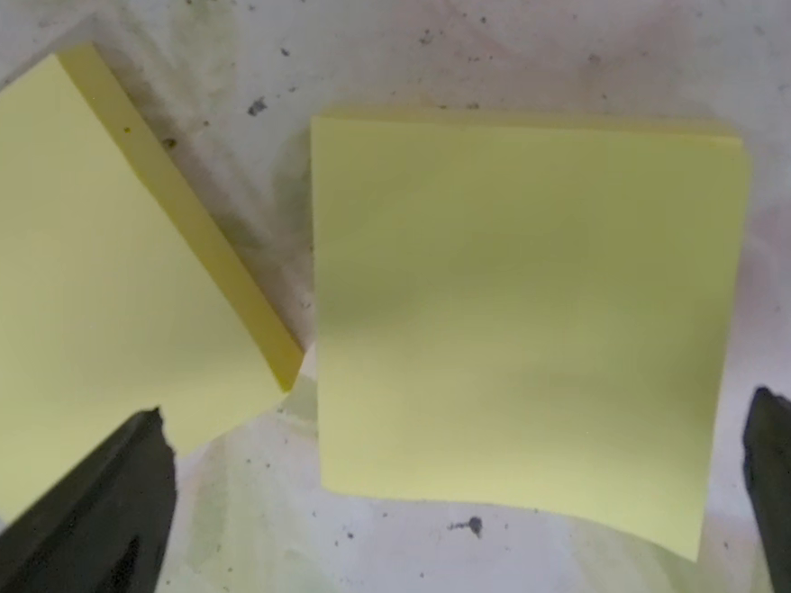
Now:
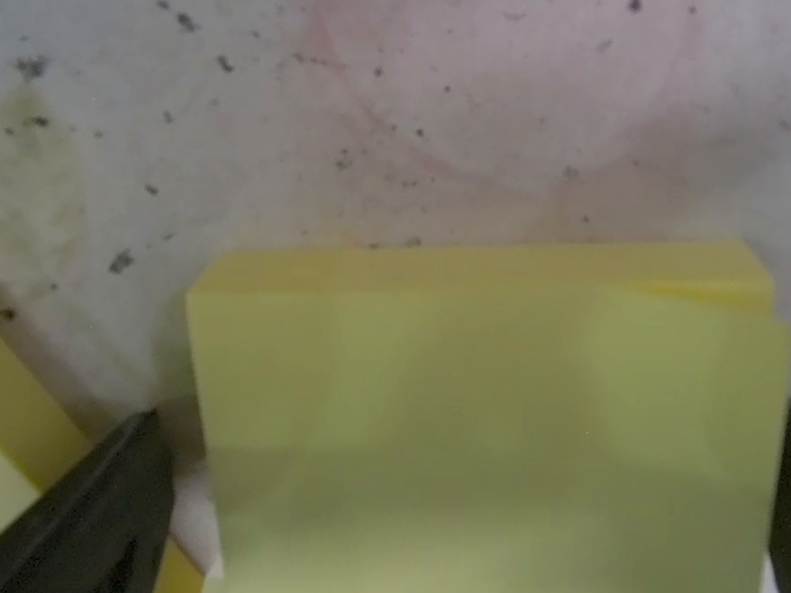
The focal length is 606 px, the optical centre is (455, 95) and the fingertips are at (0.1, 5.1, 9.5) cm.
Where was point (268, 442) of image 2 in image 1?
[360, 235]
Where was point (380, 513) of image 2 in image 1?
[442, 291]
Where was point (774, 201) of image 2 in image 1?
[750, 92]
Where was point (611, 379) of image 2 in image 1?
[615, 200]
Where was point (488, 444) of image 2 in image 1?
[523, 245]
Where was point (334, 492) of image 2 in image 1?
[410, 272]
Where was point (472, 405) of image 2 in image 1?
[512, 214]
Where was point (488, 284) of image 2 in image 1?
[529, 125]
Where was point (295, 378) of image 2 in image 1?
[386, 185]
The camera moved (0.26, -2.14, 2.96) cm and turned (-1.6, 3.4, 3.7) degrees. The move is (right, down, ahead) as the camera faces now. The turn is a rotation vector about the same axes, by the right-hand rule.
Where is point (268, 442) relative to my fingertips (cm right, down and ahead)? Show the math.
Match in image 1: (360, 235)
Lens distortion: small
Without the rotation = (360, 235) rotated by (1.6, -3.4, -3.7) degrees = (332, 226)
Disparity in y = 226 − 442 = -216 px
Pixels from centre = 226 − 95 = 131 px
Depth = (focal length × move down − pixels from centre × move ahead) / disparity = (606 × (-2.14) − 131 × 2.96) / (-216) = (-1296.84 − 387.76) / (-216) = -1684.6 / (-216) = 7.8 cm
Right of the camera ≈ -2.4 cm
Down from the camera ≈ 4.2 cm
From the fingertips = (right, down, depth) − fingertips = (-2.4, 4.2, 7.8) − (0.1, 5.1, 9.5) = (-2.5, -0.9, -1.7) cm
Is that point where the fingertips would close? maybe
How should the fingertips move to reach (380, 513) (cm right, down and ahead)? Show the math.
Match in image 1: (442, 291)
Lens distortion: small
Without the rotation = (442, 291) rotated by (1.6, -3.4, -3.7) degrees = (418, 275)
Disparity in y = 275 − 513 = -238 px
Pixels from centre = 275 − 95 = 180 px
Depth = (focal length × move down − pixels from centre × move ahead) / disparity = (606 × (-2.14) − 180 × 2.96) / (-238) = (-1296.84 − 532.8) / (-238) = -1829.64 / (-238) = 7.7 cm
Right of the camera ≈ -0.9 cm
Down from the camera ≈ 5.0 cm
From the fingertips = (right, down, depth) − fingertips = (-0.9, 5.0, 7.7) − (0.1, 5.1, 9.5) = (-1.0, -0.1, -1.8) cm
Is that point where the fingertips would close? yes
